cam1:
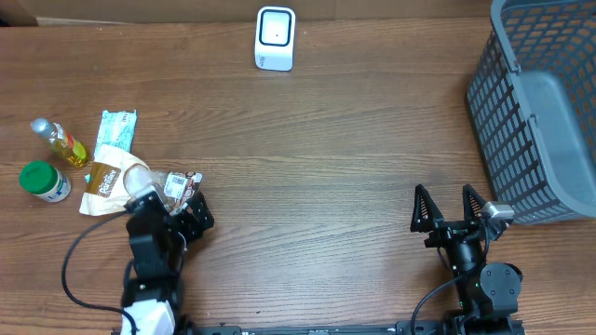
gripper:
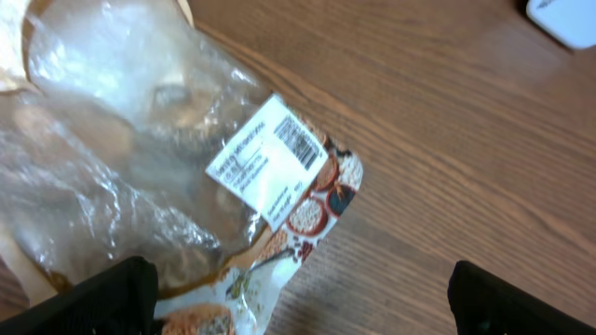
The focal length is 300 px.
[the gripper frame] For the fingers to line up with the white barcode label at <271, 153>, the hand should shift 0.011 m left.
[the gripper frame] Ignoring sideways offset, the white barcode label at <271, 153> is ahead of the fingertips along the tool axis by 0.048 m.
